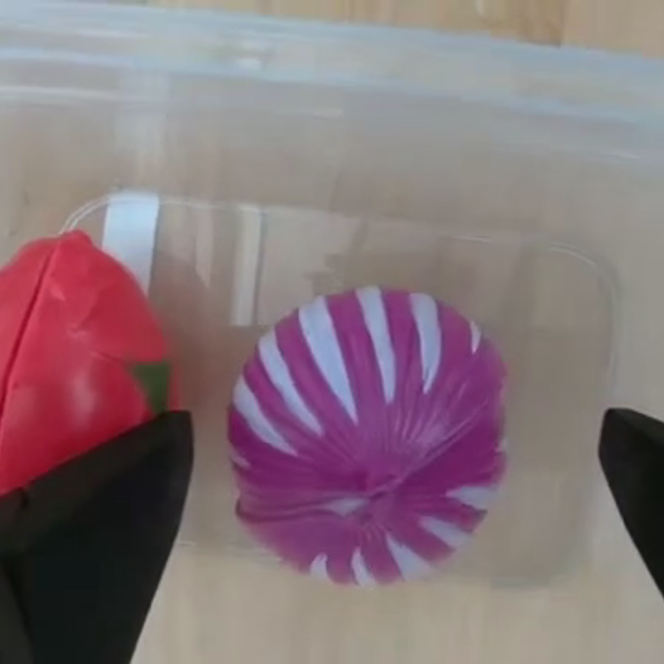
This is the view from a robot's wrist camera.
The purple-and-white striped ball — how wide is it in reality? 50 mm
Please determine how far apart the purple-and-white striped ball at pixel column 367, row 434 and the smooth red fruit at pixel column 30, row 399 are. 56 mm
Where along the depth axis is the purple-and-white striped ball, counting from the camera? 103 mm
